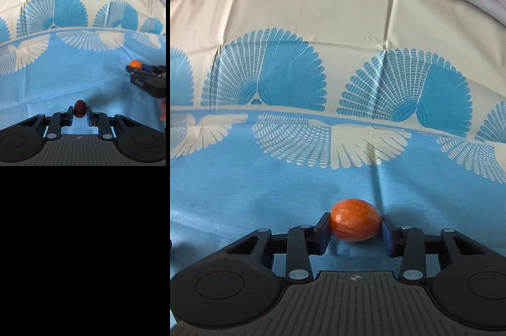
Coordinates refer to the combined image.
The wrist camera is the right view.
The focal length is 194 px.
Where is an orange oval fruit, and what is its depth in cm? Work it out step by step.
Position in the image: (356, 217)
Edge pixels: (356, 199), (356, 241)
Apparent size = 241 - 199 = 42 px
Actual size: about 2.9 cm
Depth = focal length * actual size / apparent size = 194 * 2.9 / 42 = 13.4 cm
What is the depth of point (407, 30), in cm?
25.7
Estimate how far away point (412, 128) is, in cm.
32.9
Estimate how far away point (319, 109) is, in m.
0.318
